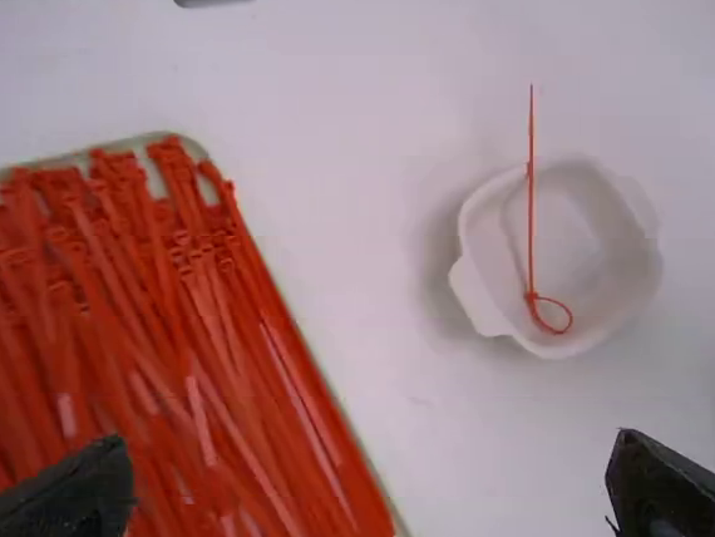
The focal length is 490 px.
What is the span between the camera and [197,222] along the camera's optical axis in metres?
0.321

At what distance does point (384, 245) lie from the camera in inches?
14.79

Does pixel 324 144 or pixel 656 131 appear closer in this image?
pixel 324 144

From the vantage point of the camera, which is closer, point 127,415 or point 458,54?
point 127,415

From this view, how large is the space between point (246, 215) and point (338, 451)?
0.560 feet

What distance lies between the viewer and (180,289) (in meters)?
0.297

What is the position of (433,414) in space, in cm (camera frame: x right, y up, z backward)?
(5.4, -10.4, -34.3)

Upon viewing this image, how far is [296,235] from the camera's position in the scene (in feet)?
1.161

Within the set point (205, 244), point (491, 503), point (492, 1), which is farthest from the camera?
point (492, 1)

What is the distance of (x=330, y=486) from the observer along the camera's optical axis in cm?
29.4

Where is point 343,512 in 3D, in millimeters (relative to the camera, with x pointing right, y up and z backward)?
(-9, -147, -291)

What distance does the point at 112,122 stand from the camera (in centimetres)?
33.7

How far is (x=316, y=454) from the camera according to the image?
298 mm

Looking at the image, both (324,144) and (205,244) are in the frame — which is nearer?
(205,244)

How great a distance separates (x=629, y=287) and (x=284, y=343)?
0.303 metres

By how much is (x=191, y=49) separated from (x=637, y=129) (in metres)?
0.464

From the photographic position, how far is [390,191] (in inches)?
15.55

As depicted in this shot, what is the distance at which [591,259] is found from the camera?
439mm

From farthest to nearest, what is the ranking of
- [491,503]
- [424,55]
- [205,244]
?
1. [424,55]
2. [491,503]
3. [205,244]

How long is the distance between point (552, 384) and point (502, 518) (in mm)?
111

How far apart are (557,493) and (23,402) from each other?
0.352 metres

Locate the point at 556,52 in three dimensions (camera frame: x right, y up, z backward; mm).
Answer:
(216, 235, -529)

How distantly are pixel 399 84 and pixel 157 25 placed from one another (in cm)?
19.9
